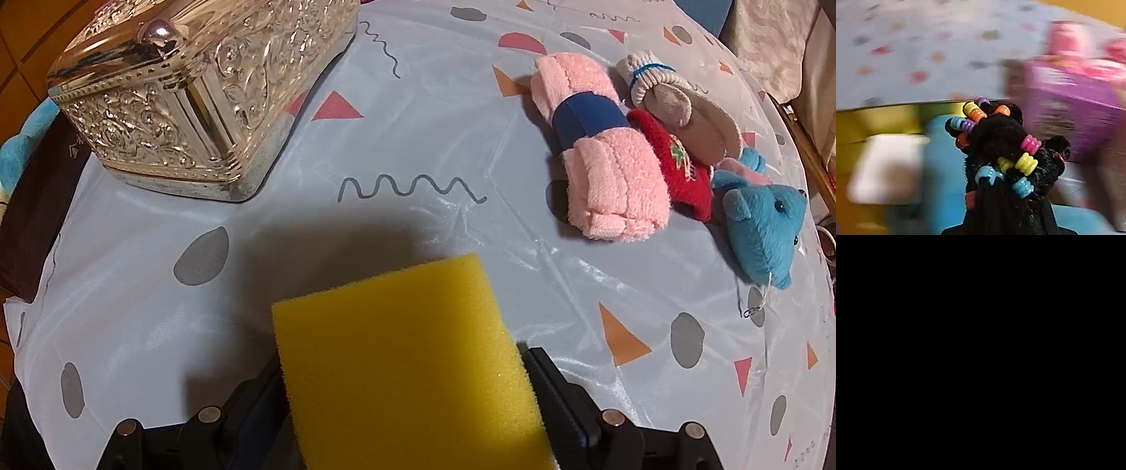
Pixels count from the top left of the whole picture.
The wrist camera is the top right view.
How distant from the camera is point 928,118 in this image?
323mm

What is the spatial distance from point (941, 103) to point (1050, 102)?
12.5 cm

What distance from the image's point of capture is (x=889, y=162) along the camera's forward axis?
0.269 metres

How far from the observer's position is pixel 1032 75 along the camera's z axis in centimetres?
31.1

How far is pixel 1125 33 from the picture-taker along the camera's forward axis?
912mm

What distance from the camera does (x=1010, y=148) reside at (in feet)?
0.410

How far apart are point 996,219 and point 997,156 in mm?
38

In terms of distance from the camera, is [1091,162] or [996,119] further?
[1091,162]

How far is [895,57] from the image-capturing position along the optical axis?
0.477 metres

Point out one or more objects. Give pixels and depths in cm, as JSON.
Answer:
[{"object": "blue plush", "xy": [943, 179], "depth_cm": 22.8}, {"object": "purple box", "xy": [1073, 107], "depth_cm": 29.9}]

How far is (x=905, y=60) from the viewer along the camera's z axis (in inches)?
18.62

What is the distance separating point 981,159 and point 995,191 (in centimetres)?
2.5

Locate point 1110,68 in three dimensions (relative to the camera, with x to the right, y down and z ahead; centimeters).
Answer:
(20.3, -8.1, 39.9)

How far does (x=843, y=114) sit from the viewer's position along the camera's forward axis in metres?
0.279

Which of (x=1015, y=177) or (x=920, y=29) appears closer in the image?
(x=1015, y=177)

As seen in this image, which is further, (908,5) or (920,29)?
(908,5)

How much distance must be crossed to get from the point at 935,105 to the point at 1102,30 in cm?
76.7

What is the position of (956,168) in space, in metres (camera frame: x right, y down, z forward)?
(-0.021, 0.044, 0.239)
